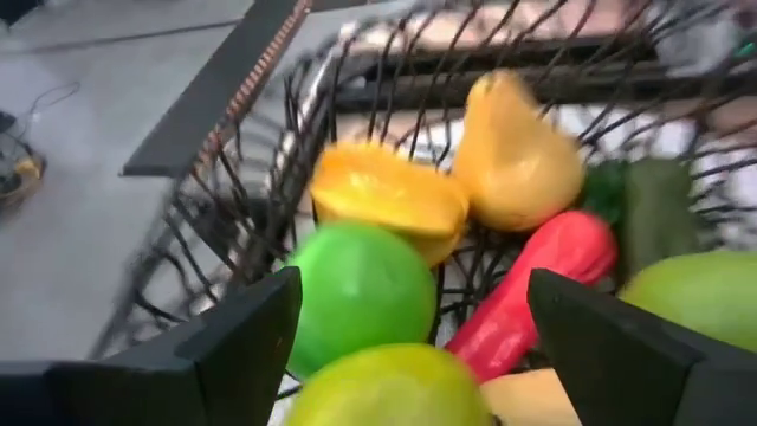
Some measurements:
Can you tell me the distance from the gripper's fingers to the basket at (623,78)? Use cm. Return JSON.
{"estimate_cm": 28.4}
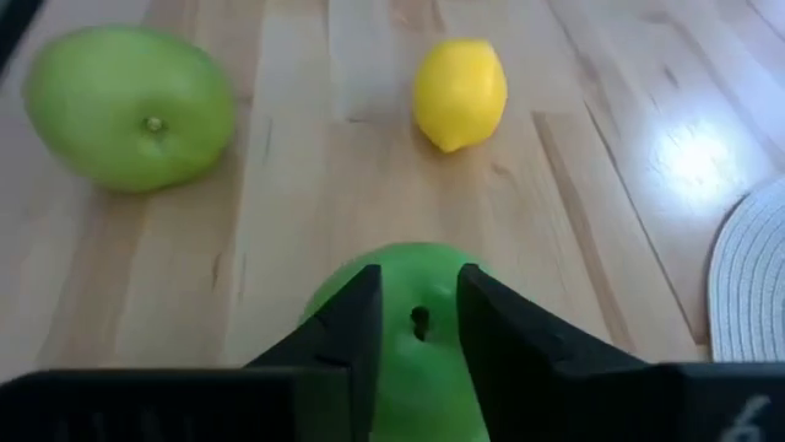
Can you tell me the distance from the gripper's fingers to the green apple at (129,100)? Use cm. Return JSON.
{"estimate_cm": 14.4}
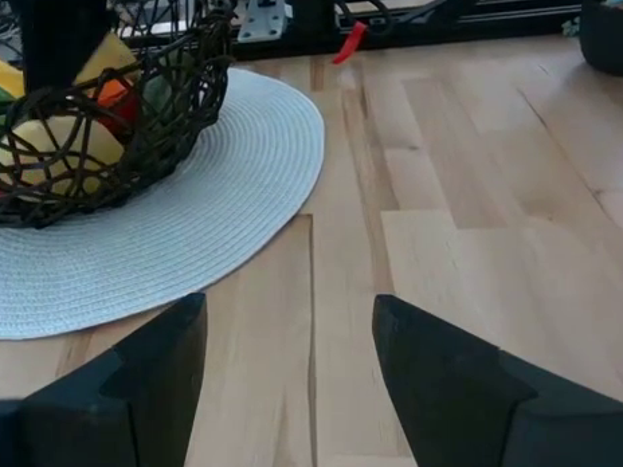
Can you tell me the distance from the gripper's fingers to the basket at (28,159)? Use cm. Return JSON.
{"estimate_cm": 22.1}
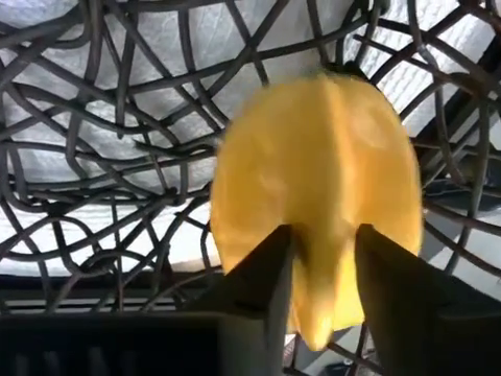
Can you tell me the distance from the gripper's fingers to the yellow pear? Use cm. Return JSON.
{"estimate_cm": 2.7}
